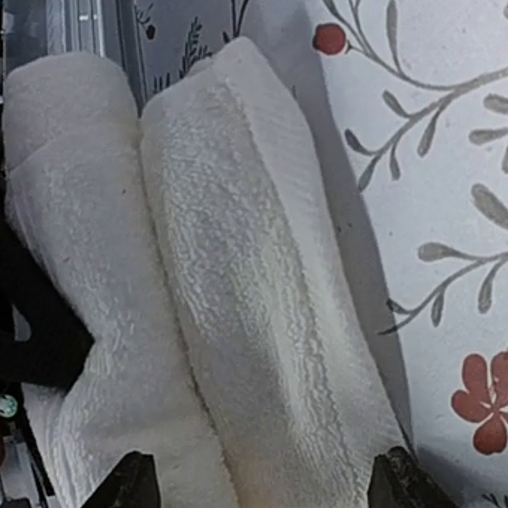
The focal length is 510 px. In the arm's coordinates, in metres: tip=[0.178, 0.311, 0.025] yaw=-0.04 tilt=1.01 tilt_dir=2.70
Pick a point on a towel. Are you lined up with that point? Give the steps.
Towel: pixel (281, 362)
Where the gripper would land if it went straight down: (317, 451)
Gap right in the image ~ -0.010 m
Gap up in the image ~ 0.019 m
Image right, in the arm's axes = (cos(yaw), sin(yaw)) = (cos(-0.04), sin(-0.04)) = (0.999, -0.040)
Image up, in the arm's axes = (-sin(yaw), cos(yaw)) = (0.040, 0.999)
Move = gap right * image right + gap up * image up = -0.010 * (0.999, -0.040) + 0.019 * (0.040, 0.999) = (-0.009, 0.019) m
New position = tip + move = (0.178, 0.311) + (-0.009, 0.019) = (0.169, 0.330) m
Length of the move = sqrt((-0.009)**2 + 0.019**2) = 0.021 m
Lined up (within 0.02 m)? 0.021 >= 0.02, so no
